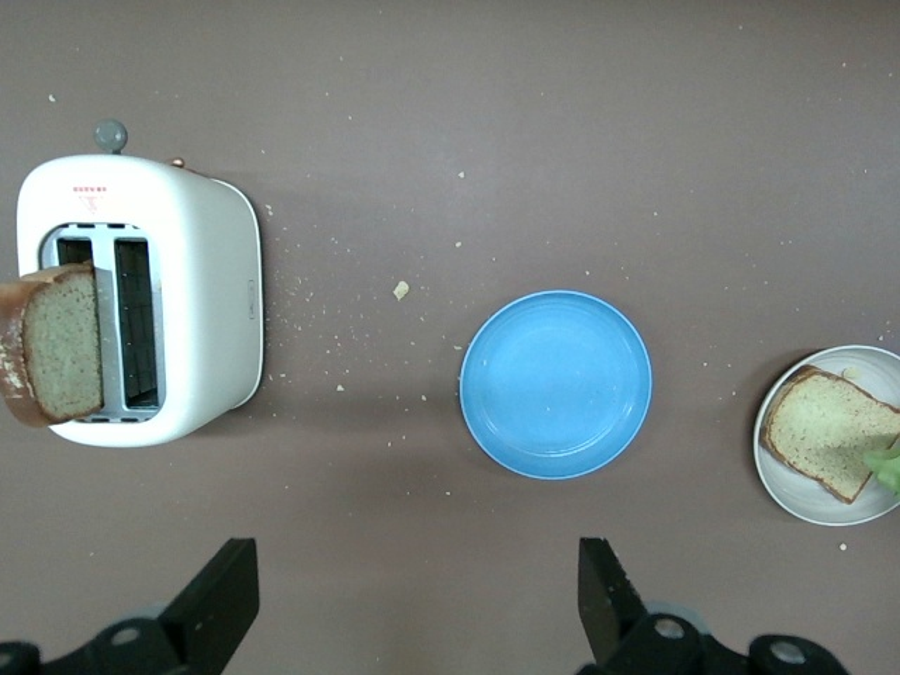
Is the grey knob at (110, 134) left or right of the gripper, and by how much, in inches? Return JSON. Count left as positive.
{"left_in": 9.7}
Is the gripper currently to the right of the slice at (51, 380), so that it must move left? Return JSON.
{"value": true}
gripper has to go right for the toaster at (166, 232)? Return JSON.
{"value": false}
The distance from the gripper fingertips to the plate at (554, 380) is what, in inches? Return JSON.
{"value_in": 16.9}
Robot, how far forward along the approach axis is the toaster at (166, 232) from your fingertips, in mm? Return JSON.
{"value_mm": 245}
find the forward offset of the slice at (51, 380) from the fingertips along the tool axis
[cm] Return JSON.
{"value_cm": 19.6}
